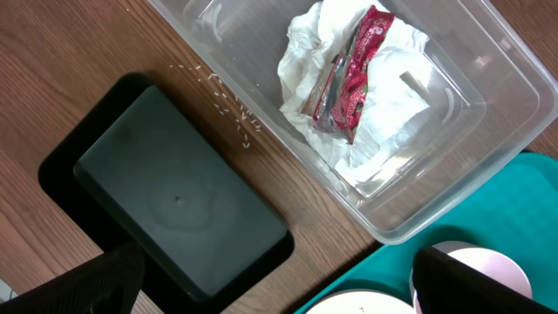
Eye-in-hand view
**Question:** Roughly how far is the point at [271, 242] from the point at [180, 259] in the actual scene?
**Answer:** It comes to 12.4 cm.

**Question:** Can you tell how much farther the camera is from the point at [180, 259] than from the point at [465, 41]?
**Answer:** 9.6 cm, approximately.

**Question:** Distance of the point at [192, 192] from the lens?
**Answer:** Depth: 35.9 cm.

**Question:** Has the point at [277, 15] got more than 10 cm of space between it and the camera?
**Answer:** Yes

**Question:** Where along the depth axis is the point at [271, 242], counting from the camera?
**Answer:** Around 36.0 cm.

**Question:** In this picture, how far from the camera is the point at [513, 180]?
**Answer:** Maybe 32.8 cm.

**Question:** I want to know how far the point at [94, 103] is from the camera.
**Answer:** About 35.3 cm.

